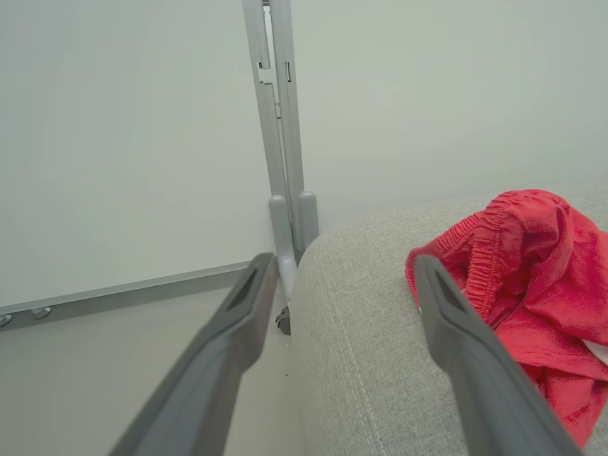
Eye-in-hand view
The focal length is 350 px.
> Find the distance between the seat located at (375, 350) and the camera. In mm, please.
268
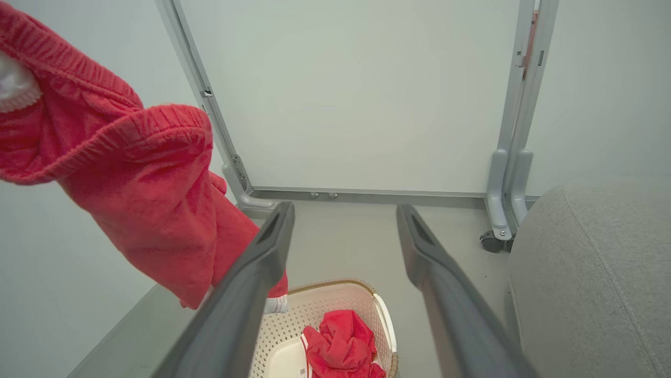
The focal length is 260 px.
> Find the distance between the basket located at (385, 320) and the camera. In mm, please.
450
